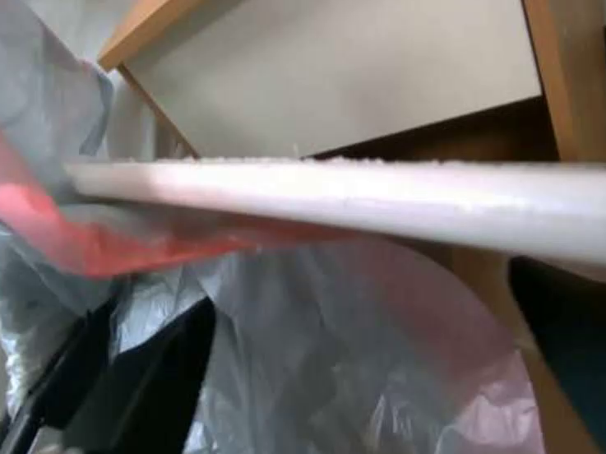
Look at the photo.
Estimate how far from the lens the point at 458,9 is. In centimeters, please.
About 24cm from the camera.
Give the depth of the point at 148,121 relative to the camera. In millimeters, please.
504mm, roughly.
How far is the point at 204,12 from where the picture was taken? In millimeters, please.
It's 317mm away.
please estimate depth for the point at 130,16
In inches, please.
Roughly 15in from the viewpoint.
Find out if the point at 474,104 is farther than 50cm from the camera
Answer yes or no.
No.
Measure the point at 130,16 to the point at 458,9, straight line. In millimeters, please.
Around 299mm, point to point.
